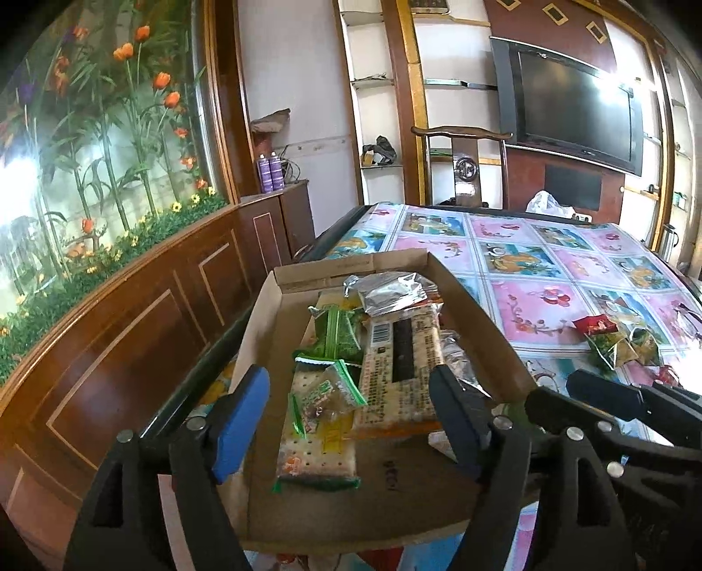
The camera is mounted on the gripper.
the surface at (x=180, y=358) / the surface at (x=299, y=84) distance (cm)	167.0
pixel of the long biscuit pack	(x=401, y=368)
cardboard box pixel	(x=262, y=334)
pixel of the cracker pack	(x=315, y=443)
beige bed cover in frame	Nope
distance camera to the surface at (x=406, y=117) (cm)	123.9
